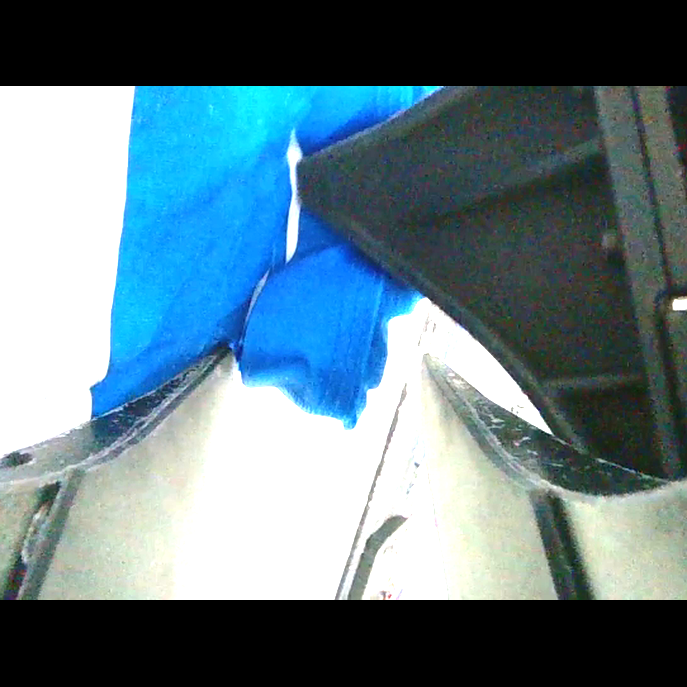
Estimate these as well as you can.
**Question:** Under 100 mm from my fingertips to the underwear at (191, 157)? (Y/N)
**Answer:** Y

